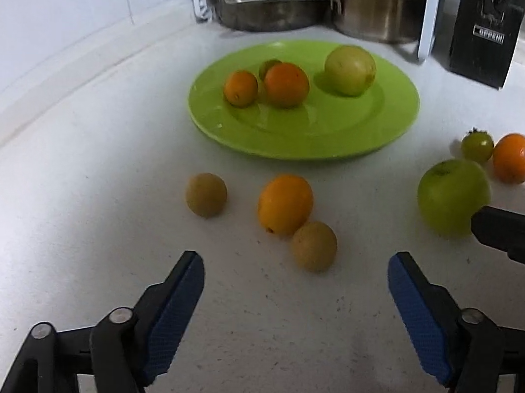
Does nudging the black knife block at pixel [493, 4] on its left side, as the camera sees it, move it farther or closer, relative to the yellow-green round fruit at pixel [350, 66]? Answer in JSON.
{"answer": "farther"}
Looking from the camera, should the label 'the small brown round fruit at pixel [207, 194] is on the left of the yellow-green round fruit at pixel [350, 66]' be rejected? Answer in JSON.
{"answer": "no"}
Suppose the small brown round fruit at pixel [207, 194] stays put and the black knife block at pixel [493, 4] is blown away from it. Would the black knife block at pixel [493, 4] drift to the right in the photo? Answer in JSON.
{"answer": "yes"}
In a smallest-to-largest lineup, would putting the small brown round fruit at pixel [207, 194] after the yellow-green round fruit at pixel [350, 66] be a mistake? Answer in JSON.
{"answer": "yes"}
If a lid made to fit the yellow-green round fruit at pixel [350, 66] were put over the small brown round fruit at pixel [207, 194], would it be too small? Answer in JSON.
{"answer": "no"}
In 'the black knife block at pixel [493, 4] is ___ the camera than the small brown round fruit at pixel [207, 194]', which phrase, closer to or farther from, would make the sentence wrong? Answer in JSON.
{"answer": "closer to"}
